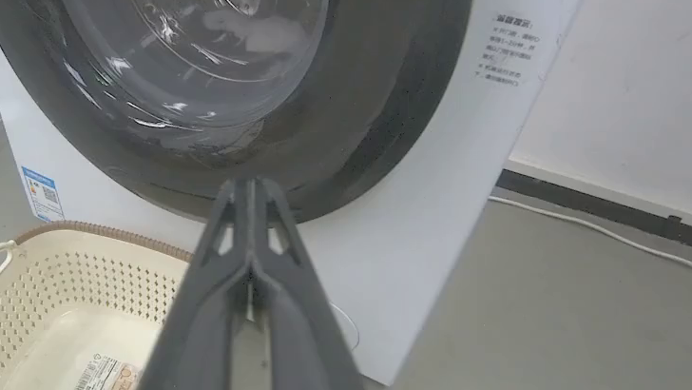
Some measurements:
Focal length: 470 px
Tell me the distance from the camera to pixel (11, 191). Depth: 0.753 m.
Tell me the distance from the camera to pixel (522, 221). Depth: 0.962 m.
Tell me the distance from the camera to the door near (393, 17). Depth: 0.306 m.
Tell me the distance from the camera to pixel (676, 284). Depth: 0.902 m.
Tell me the distance from the camera to pixel (499, 288). Depth: 0.825 m.
